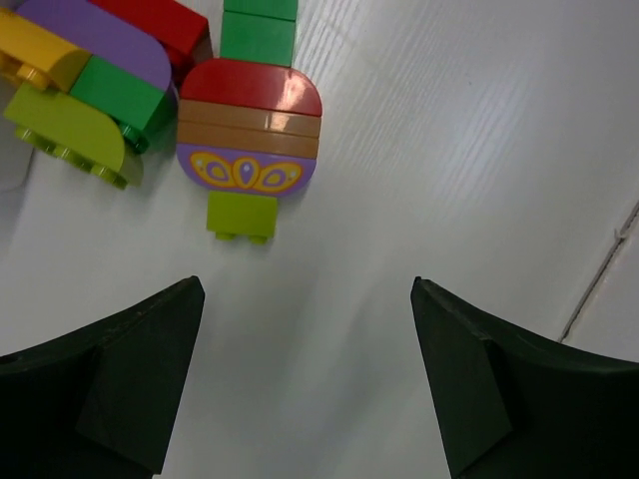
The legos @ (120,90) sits 6.2 inches from the camera.
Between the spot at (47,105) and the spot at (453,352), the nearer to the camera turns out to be the spot at (453,352).
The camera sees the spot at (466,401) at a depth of 3.8 inches.
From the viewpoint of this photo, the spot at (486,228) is 8.7 inches away.
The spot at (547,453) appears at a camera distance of 2.6 inches.
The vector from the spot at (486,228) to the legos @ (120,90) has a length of 7.6 inches.
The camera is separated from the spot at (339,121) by 8.1 inches.
